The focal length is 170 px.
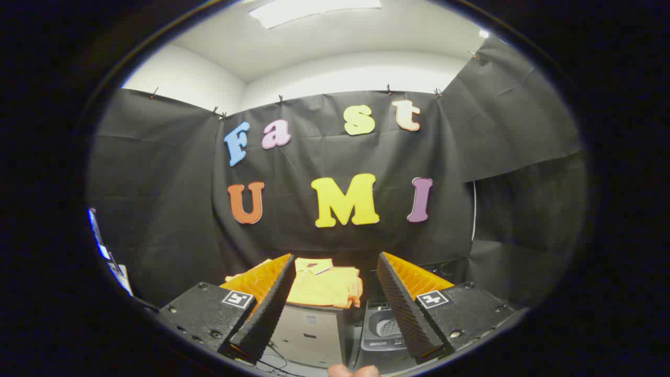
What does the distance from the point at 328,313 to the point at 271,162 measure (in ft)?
3.179

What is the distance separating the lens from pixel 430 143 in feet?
2.701

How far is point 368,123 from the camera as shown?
904 millimetres

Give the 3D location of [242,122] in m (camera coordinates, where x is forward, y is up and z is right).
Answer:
(1.045, 0.618, -0.763)

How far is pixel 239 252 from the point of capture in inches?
37.02

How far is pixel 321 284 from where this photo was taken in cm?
41.0

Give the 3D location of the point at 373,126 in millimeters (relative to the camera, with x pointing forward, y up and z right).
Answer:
(896, 430, 194)

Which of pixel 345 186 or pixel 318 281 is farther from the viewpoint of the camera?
pixel 345 186

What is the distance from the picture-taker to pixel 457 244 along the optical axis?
0.727 metres

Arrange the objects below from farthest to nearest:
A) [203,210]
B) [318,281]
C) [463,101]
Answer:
[203,210], [463,101], [318,281]

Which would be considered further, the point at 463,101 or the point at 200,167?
the point at 200,167

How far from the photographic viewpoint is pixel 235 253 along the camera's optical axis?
0.946m

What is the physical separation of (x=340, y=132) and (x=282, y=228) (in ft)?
2.388

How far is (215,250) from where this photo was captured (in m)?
0.878

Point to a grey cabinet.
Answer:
(310, 335)

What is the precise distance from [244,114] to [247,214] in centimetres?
89.8

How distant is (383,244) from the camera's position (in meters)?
0.836

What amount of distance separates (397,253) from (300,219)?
57.9 cm
